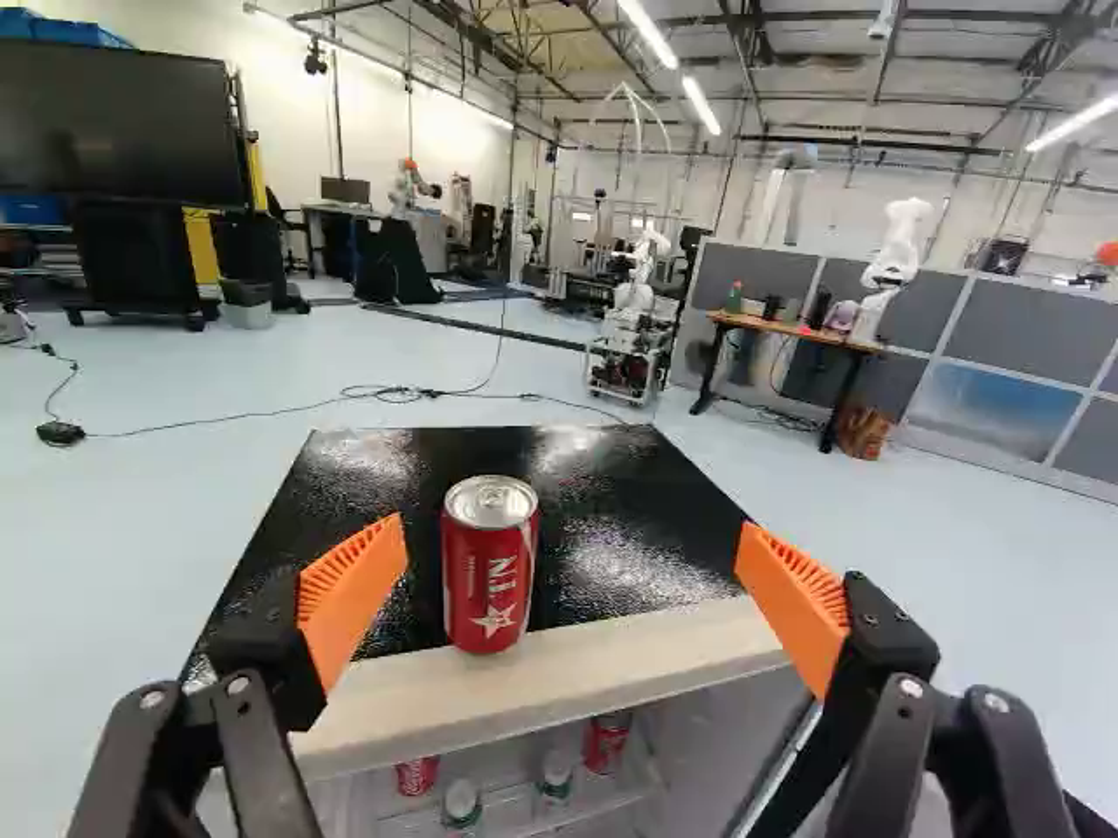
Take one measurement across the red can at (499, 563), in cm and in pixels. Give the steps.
Actual size ≈ 6.1 cm
Opposite edges: (442, 563), (533, 563)
Size in pixels = 533 - 442 = 91 px
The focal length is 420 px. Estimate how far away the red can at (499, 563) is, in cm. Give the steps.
Distance from the camera = focal length · actual size / size in pixels = 420 · 6.1 / 91 = 28.2 cm
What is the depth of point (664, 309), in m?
3.112
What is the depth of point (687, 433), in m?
2.798
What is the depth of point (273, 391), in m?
2.456
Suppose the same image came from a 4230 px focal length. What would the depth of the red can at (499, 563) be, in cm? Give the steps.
Distance from the camera = focal length · actual size / size in pixels = 4230 · 6.1 / 91 = 283.5 cm
